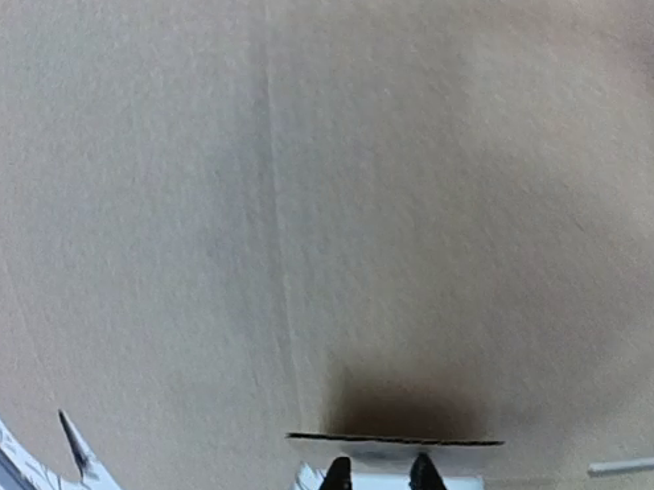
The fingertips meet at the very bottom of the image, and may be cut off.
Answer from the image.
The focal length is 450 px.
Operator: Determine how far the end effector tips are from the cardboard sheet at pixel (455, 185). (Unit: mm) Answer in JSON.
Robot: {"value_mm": 66}
